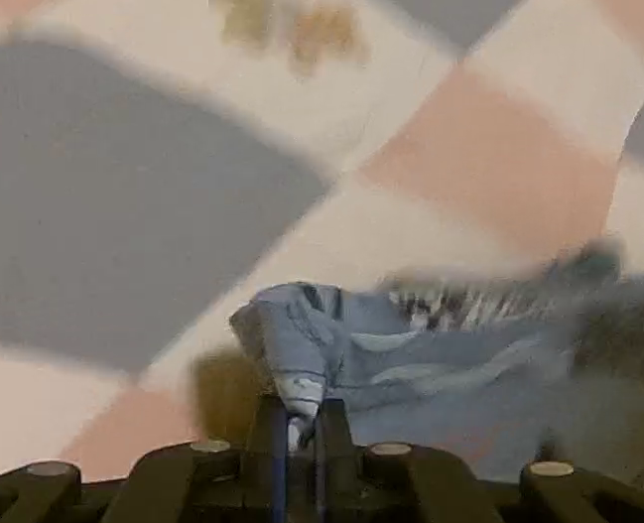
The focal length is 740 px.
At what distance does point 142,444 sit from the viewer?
174mm

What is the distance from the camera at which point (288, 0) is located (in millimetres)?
302

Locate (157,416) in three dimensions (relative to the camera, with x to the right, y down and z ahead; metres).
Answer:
(-0.041, 0.039, 0.181)

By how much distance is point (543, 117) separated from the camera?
40.1 cm

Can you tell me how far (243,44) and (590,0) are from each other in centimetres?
32.8

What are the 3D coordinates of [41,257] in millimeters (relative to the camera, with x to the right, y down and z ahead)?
(-76, -1, 191)

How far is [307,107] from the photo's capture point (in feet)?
0.93

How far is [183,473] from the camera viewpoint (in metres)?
0.10

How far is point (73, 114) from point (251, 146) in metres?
0.06

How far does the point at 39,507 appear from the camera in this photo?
0.09 metres

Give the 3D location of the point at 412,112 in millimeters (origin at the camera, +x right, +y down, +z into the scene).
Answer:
(40, -66, 324)

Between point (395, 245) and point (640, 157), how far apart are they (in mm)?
268

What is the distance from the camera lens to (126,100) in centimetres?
23.4

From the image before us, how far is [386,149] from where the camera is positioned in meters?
0.30

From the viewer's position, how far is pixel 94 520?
0.297 feet

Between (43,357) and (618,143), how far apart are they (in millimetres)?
389

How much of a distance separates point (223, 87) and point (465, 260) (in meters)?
0.12
